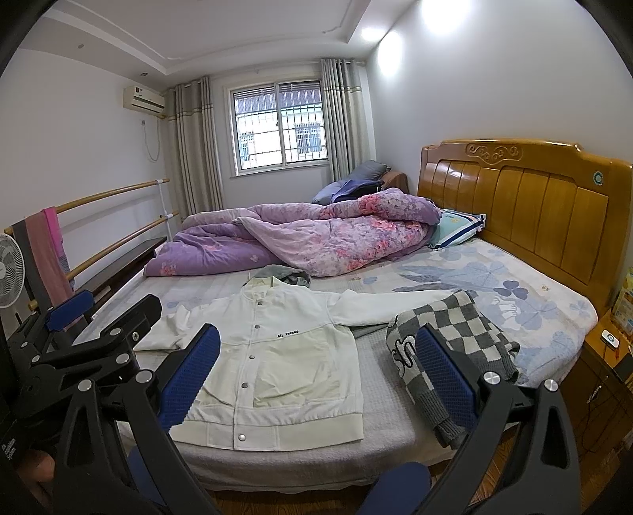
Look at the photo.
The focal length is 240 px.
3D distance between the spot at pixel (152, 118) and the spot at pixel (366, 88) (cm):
301.5
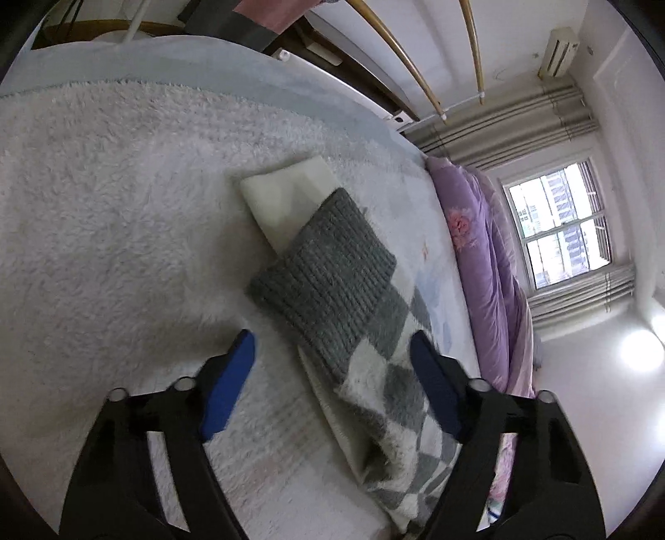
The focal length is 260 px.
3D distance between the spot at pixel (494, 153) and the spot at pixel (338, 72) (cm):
205.1
